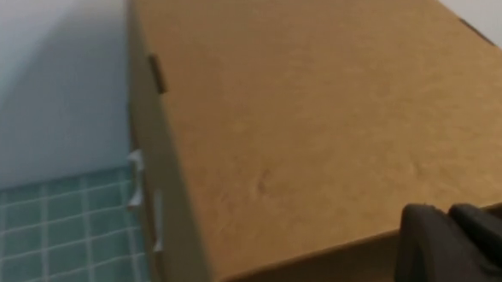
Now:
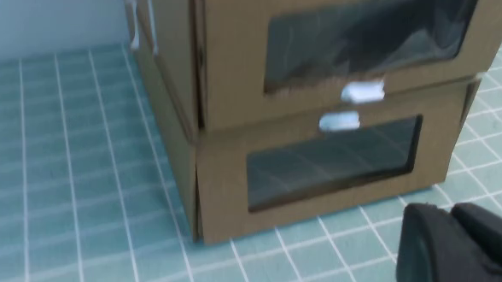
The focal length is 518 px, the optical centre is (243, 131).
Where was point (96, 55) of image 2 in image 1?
[89, 188]
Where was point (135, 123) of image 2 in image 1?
out of view
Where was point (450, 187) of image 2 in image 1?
out of view
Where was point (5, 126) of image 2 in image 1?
out of view
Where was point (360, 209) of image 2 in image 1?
out of view
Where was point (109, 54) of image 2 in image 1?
[104, 190]
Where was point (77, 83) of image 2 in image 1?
[65, 231]
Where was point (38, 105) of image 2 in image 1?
[19, 262]
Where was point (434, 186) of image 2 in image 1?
out of view
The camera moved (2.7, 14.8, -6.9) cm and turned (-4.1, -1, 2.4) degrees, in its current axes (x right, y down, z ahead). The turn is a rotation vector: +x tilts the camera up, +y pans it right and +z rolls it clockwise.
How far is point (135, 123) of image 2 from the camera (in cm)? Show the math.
In image 1: out of view, so can't triangulate
Estimated depth ≈ 64.4 cm
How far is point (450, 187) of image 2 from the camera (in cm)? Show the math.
In image 1: out of view, so can't triangulate
Estimated depth ≈ 57.1 cm
